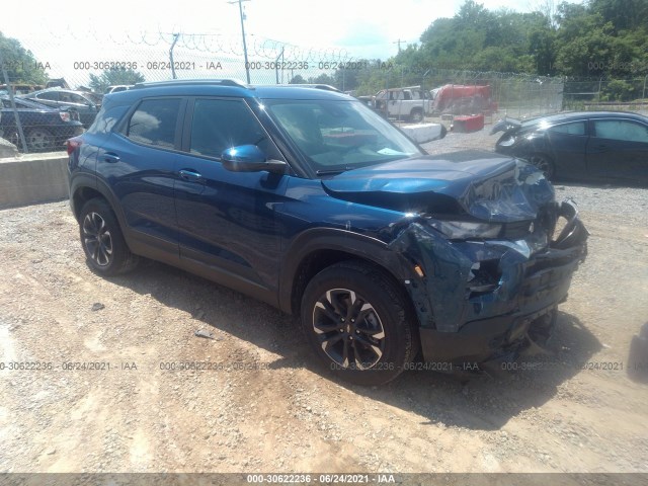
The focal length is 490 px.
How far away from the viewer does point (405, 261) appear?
2727mm

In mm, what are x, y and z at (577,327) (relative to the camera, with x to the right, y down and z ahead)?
(2011, 670, 3918)

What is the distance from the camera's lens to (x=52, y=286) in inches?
194

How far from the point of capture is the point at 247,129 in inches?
144

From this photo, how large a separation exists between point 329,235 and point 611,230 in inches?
191

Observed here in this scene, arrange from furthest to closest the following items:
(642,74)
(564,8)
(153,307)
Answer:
(564,8) > (642,74) > (153,307)

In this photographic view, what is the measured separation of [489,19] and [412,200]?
88.9m

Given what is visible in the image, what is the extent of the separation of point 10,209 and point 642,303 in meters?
8.67

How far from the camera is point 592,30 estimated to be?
45531mm

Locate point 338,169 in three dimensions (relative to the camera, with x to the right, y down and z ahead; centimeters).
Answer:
(10, -51, 343)

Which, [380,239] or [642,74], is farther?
[642,74]

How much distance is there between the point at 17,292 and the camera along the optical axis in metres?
4.77

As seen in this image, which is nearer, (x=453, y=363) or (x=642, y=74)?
(x=453, y=363)

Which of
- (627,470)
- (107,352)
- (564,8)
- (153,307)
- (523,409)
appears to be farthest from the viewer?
(564,8)

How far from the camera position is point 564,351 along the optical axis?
11.7 feet

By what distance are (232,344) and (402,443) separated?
1.61m

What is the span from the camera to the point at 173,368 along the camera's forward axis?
11.4ft

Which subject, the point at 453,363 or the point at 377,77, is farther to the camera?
the point at 377,77

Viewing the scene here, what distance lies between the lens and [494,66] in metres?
50.6

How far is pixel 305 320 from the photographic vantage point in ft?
10.9

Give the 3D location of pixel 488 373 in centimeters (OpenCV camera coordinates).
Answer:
(110, 87, 330)

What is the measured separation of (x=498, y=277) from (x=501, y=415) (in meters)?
0.87

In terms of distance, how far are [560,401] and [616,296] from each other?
6.01 feet
